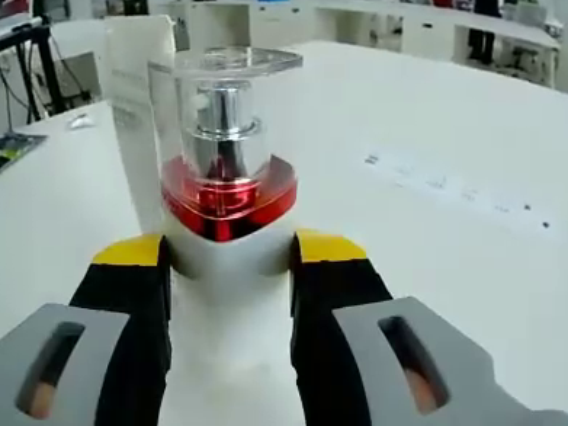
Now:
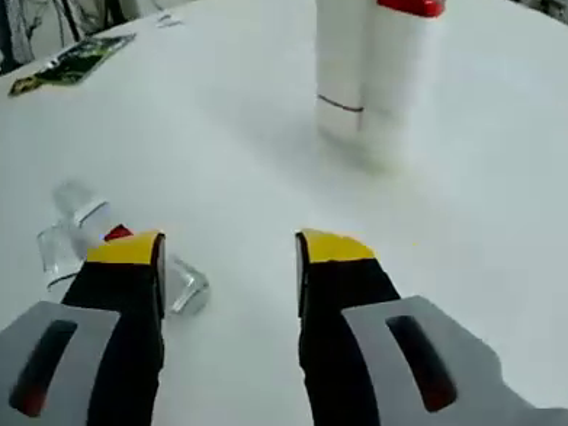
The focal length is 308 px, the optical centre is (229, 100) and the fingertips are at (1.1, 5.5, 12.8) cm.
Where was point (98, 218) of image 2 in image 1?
out of view
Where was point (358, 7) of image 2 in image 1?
[153, 191]
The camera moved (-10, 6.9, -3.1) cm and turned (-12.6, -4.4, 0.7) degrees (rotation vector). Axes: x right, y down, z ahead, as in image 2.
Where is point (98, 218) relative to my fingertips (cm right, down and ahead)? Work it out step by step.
In image 1: out of view, so can't triangulate
Depth by eye ≈ 15.6 cm
Right of the camera ≈ -7.6 cm
Down from the camera ≈ 6.8 cm
Offset = (right, down, depth) − fingertips = (-7.6, 6.8, 15.6) − (1.1, 5.5, 12.8) = (-8.7, 1.3, 2.8) cm
Between the fingers? no
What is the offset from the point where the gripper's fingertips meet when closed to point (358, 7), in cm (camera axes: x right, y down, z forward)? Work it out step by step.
In image 1: (153, 191)
Lens distortion: too large to triangulate
Depth by eye ≈ 17.0 cm
Right of the camera ≈ 7.8 cm
Down from the camera ≈ -5.6 cm
Offset = (right, down, depth) − fingertips = (7.8, -5.6, 17.0) − (1.1, 5.5, 12.8) = (6.7, -11.1, 4.2) cm
Between the fingers? no
